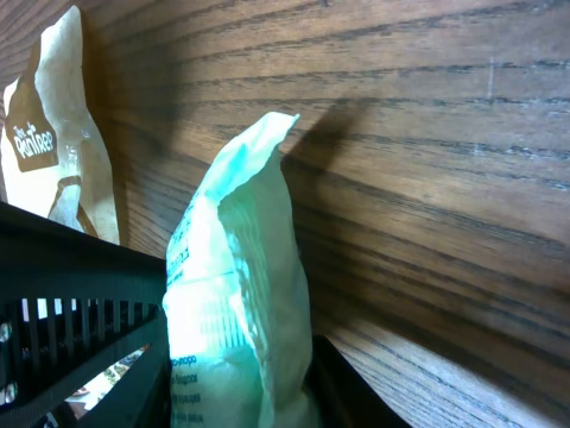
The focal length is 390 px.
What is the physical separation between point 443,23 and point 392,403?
0.303ft

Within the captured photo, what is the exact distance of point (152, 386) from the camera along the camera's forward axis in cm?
6.6

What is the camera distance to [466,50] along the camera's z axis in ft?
0.235

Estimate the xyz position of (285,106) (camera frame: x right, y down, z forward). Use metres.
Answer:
(0.000, -0.028, 0.102)

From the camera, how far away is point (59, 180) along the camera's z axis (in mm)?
198

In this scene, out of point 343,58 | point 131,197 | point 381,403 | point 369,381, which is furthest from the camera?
point 131,197

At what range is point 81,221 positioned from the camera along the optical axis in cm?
17.8

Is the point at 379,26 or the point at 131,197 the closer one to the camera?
the point at 379,26

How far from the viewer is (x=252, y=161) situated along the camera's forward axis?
8.0cm

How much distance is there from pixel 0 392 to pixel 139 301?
0.045 m

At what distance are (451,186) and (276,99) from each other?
5.0 cm

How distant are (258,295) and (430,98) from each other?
2.01 inches

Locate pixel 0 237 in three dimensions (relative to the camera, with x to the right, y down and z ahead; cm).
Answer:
(-7.5, 0.6, 9.5)

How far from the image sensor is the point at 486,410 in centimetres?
8.9

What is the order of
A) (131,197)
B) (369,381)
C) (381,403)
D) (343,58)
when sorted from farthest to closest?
(131,197), (369,381), (343,58), (381,403)

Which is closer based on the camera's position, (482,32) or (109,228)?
(482,32)

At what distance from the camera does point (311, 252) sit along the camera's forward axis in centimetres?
11.0

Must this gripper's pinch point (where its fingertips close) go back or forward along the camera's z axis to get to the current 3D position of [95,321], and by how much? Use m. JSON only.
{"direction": "forward", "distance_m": 0.025}

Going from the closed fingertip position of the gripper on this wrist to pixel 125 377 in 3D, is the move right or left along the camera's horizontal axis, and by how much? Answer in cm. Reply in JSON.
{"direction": "left", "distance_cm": 2.1}

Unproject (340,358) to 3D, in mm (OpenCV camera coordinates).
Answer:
(11, 29, 79)

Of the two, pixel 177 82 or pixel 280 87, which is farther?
pixel 177 82

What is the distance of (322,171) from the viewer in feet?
0.327

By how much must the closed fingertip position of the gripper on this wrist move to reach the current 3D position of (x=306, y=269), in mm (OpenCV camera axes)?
(14, -18, 18)

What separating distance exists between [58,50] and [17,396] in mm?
146

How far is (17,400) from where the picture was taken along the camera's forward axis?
0.106 metres

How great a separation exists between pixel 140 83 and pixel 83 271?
76mm

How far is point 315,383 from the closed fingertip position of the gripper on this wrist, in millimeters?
20
